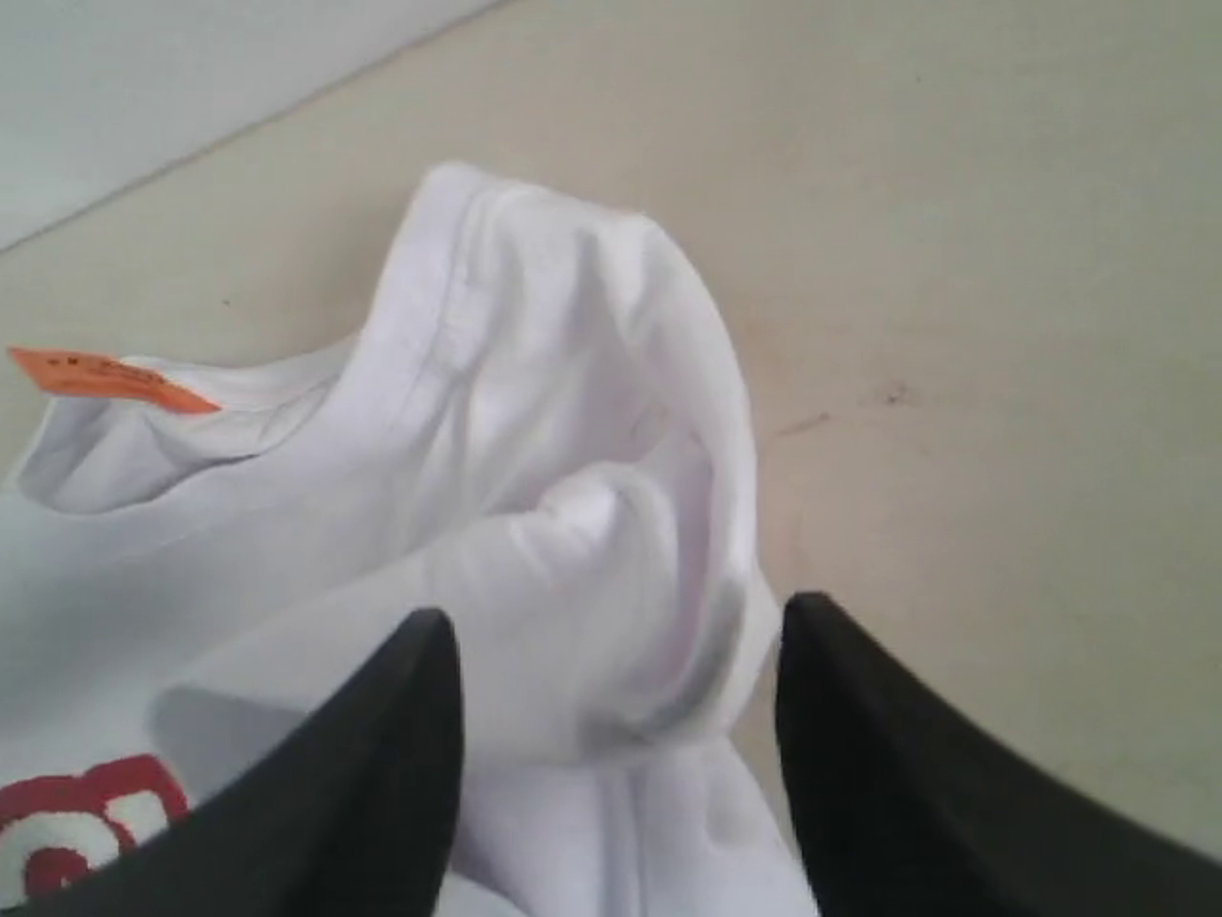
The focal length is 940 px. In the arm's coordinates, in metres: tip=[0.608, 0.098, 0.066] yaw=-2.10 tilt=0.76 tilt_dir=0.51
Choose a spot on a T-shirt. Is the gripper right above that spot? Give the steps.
T-shirt: at (520, 457)
Going straight down, the gripper lands at: (827, 612)
Offset right in the image ≈ -0.067 m
Offset up in the image ≈ 0.025 m
Image right, in the arm's axes = (cos(yaw), sin(yaw)) = (cos(-2.10), sin(-2.10)) = (-0.505, -0.863)
Image up, in the arm's axes = (-sin(yaw), cos(yaw)) = (0.863, -0.505)
Move = offset right * image right + offset up * image up = -0.067 * (-0.505, -0.863) + 0.025 * (0.863, -0.505) = (0.055, 0.045) m
Goal = tip + move = (0.608, 0.098) + (0.055, 0.045) = (0.663, 0.143) m
Distance to move = sqrt(0.055^2 + 0.045^2) = 0.071 m
Lined up (within 0.02 m)? 0.071 >= 0.02, so no
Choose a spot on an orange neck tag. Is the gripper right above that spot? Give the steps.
Orange neck tag: at (58, 371)
Going straight down, the gripper lands at: (827, 612)
Offset right in the image ≈ -0.151 m
Offset up in the image ≈ 0.041 m
Image right, in the arm's axes = (cos(yaw), sin(yaw)) = (cos(-2.10), sin(-2.10)) = (-0.505, -0.863)
Image up, in the arm's axes = (-sin(yaw), cos(yaw)) = (0.863, -0.505)
Move = offset right * image right + offset up * image up = -0.151 * (-0.505, -0.863) + 0.041 * (0.863, -0.505) = (0.112, 0.110) m
Goal = tip + move = (0.608, 0.098) + (0.112, 0.110) = (0.720, 0.208) m
Distance to move = sqrt(0.112^2 + 0.110^2) = 0.157 m
Lined up (within 0.02 m)? 0.157 >= 0.02, so no
